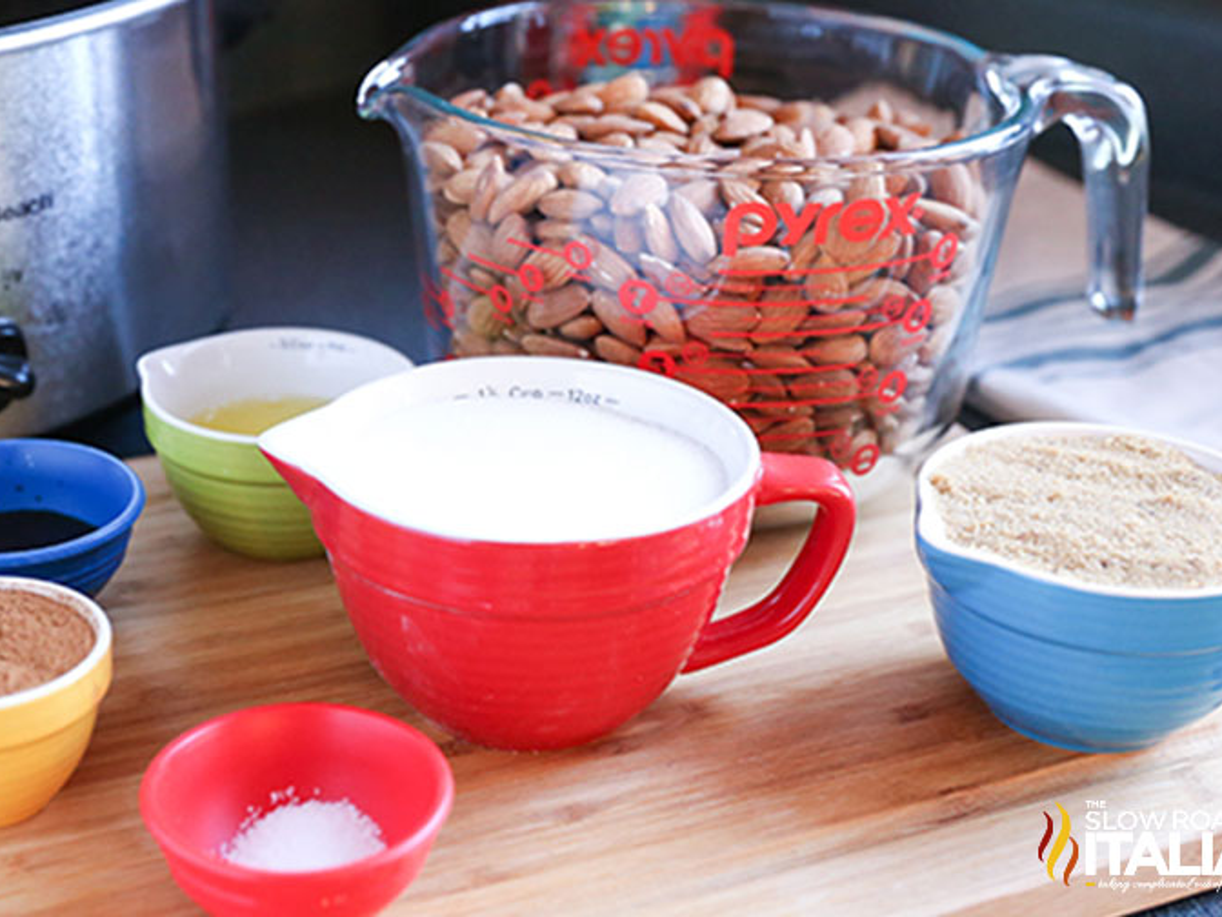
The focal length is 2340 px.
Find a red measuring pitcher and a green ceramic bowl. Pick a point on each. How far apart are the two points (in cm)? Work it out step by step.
Red measuring pitcher: pixel (522, 543), depth ~ 56.4 cm
Green ceramic bowl: pixel (235, 459), depth ~ 67.1 cm
Offset in the image plane ~ 8.7 cm
Depth offset = 67.1 - 56.4 = 10.7 cm
Total distance = sqrt(offset in the image plane**2 + depth offset**2) = sqrt(8.7**2 + 10.7**2) = 13.8 cm
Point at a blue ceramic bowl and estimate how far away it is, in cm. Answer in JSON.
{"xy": [1093, 626], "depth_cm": 58.6}
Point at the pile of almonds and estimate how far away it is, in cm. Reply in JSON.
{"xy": [710, 248], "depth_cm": 65.9}
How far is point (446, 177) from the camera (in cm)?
69.5
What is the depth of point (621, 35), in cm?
80.3
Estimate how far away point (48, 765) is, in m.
0.57
